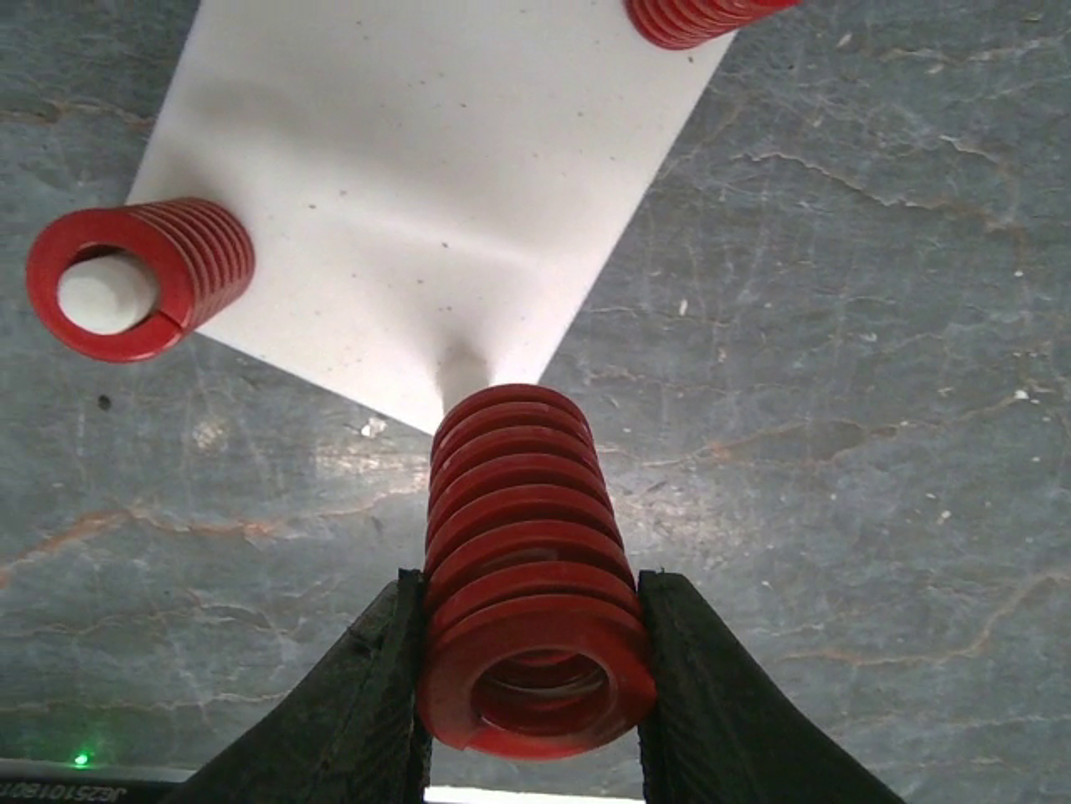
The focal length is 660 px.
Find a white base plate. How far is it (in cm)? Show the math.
Position in the image: (437, 166)
Edges: (172, 82), (612, 247)
Size in pixels = √((612 − 172)² + (247 − 82)²) = 470 px
Actual size ≈ 12.2 cm
Distance = focal length × actual size / size in pixels = 660 × 12.2 / 470 = 17.1 cm
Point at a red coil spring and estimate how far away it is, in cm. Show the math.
Position in the image: (194, 247)
Edges: (132, 206), (151, 355)
Size in pixels = √((151 − 132)² + (355 − 206)²) = 150 px
Actual size ≈ 2.9 cm
Distance = focal length × actual size / size in pixels = 660 × 2.9 / 150 = 12.8 cm
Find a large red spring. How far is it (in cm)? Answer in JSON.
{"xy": [538, 674], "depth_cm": 9.3}
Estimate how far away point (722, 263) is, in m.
0.21
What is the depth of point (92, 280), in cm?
11.8
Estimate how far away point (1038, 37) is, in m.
0.20
